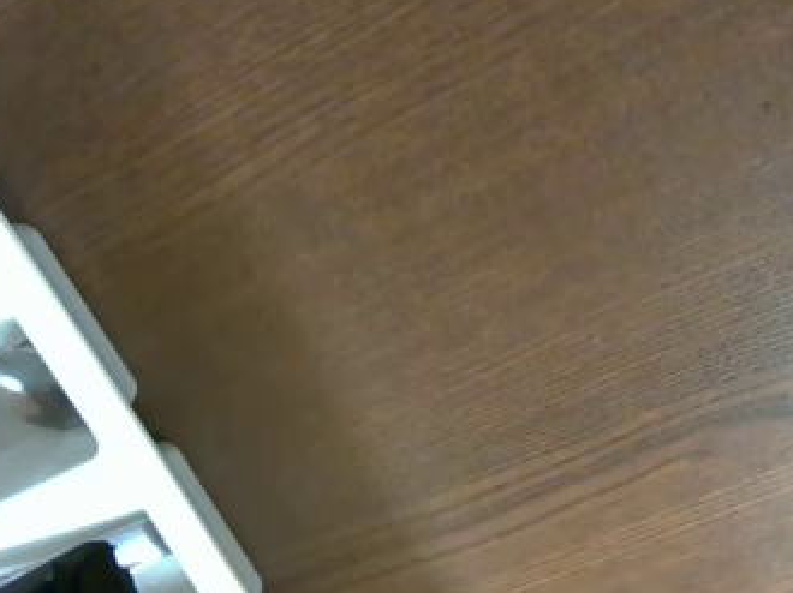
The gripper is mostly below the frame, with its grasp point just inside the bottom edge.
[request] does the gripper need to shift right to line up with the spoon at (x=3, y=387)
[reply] No.
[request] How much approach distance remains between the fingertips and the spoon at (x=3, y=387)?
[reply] 22.3 cm.
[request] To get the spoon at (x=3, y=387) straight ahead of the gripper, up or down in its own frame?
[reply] Down.
